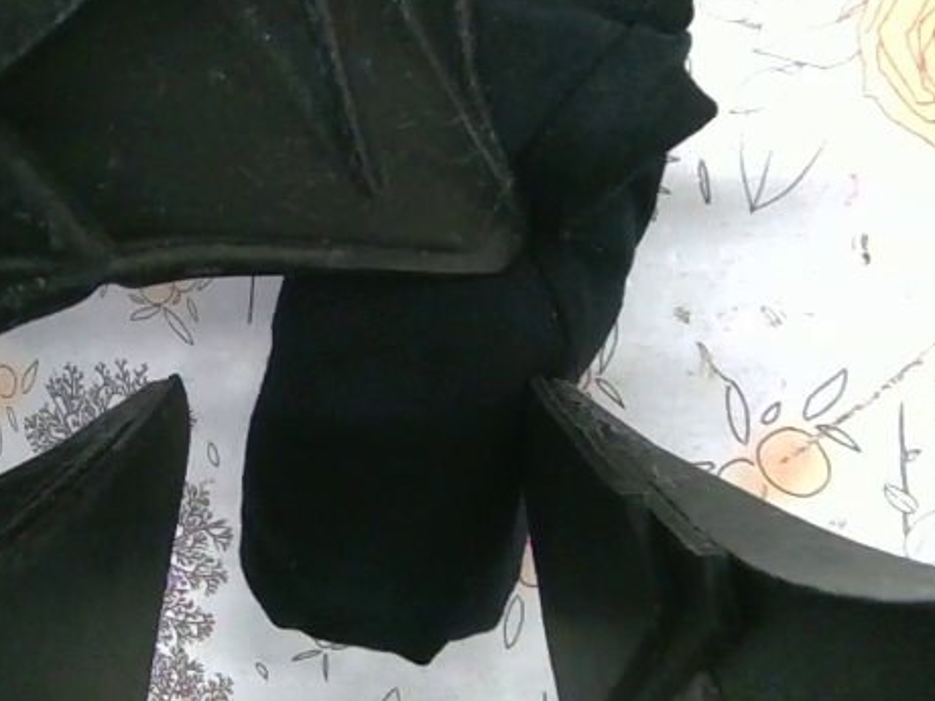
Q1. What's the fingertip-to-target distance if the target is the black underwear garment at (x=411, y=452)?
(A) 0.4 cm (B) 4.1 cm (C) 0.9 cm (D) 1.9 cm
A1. D

